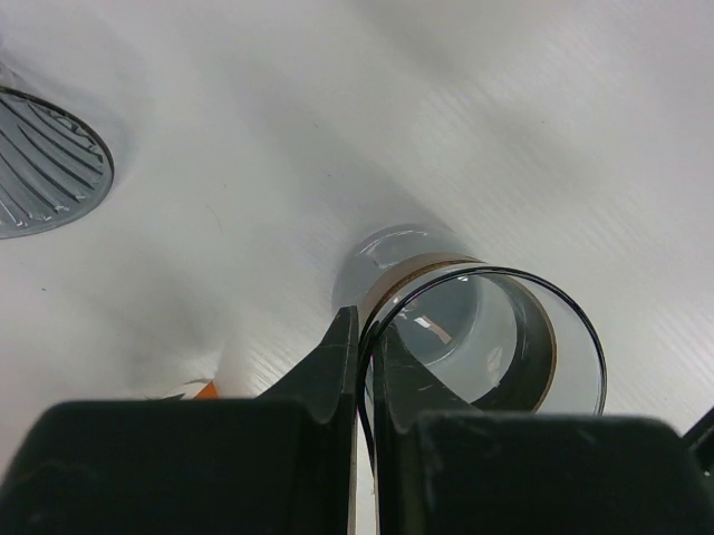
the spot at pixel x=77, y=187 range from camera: 23 cm.
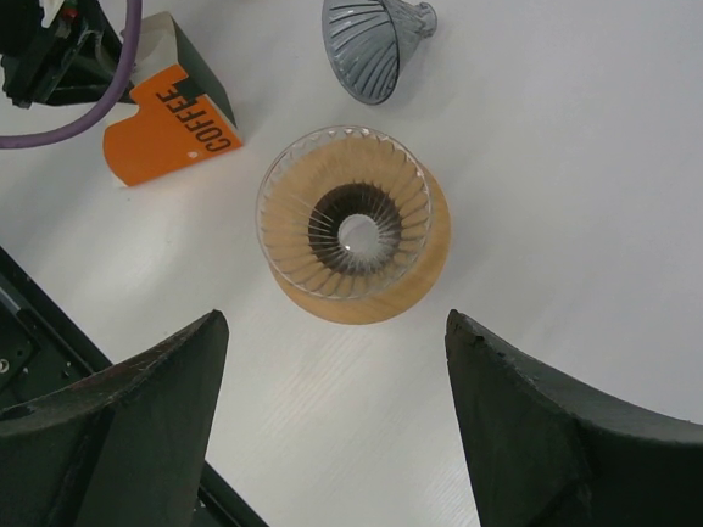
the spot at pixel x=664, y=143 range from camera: 42 cm.
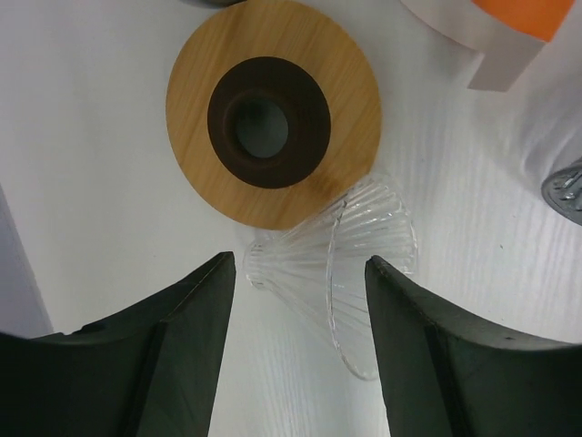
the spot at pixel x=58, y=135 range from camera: 23 cm.
